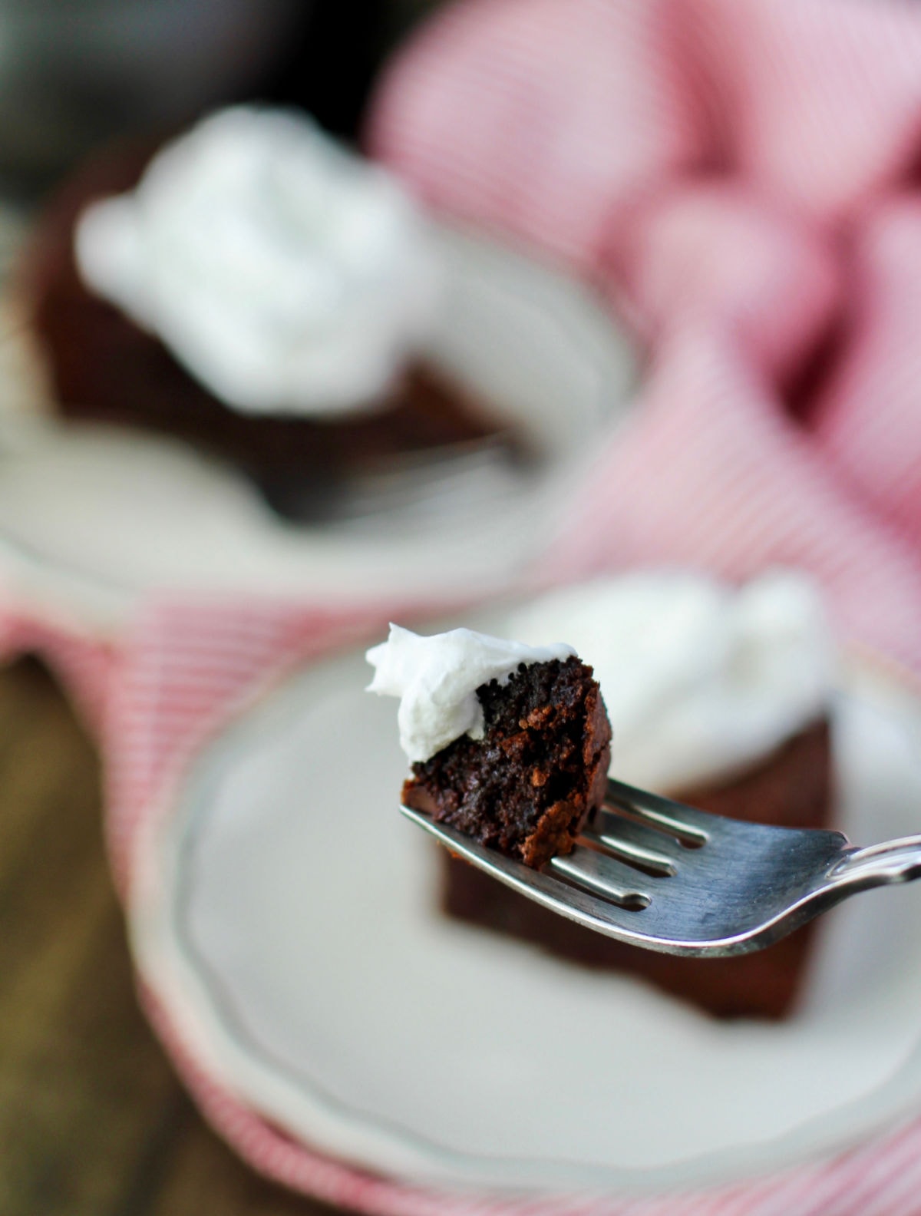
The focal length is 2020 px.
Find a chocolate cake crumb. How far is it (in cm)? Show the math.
Pixel: (523, 764)
Edges: (462, 830), (595, 681)
Size in the image = √((595 - 462)² + (830 - 681)²) = 200 px
True size ≈ 2.4 cm
Distance = focal length · true size / size in the image = 2020 · 2.4 / 200 = 24.2 cm
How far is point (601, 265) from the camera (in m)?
0.464
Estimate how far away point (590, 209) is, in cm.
46.8
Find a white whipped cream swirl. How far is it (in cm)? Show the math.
Pixel: (269, 262)
Edges: (101, 201), (425, 332)
Size in the image = √((425 - 101)² + (332 - 201)²) = 349 px
True size ≈ 7.3 cm
Distance = focal length · true size / size in the image = 2020 · 7.3 / 349 = 42.3 cm
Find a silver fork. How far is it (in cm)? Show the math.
Pixel: (410, 490)
Edges: (275, 507), (533, 473)
Size in the image = √((533 - 275)² + (507 - 473)²) = 260 px
True size ≈ 5.4 cm
Distance = focal length · true size / size in the image = 2020 · 5.4 / 260 = 42.0 cm
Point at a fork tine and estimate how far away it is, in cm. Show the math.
Pixel: (664, 812)
Edges: (608, 789), (710, 832)
Size in the image = √((710 - 608)² + (832 - 789)²) = 111 px
True size ≈ 1.4 cm
Distance = focal length · true size / size in the image = 2020 · 1.4 / 111 = 25.5 cm
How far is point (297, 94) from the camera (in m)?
0.520
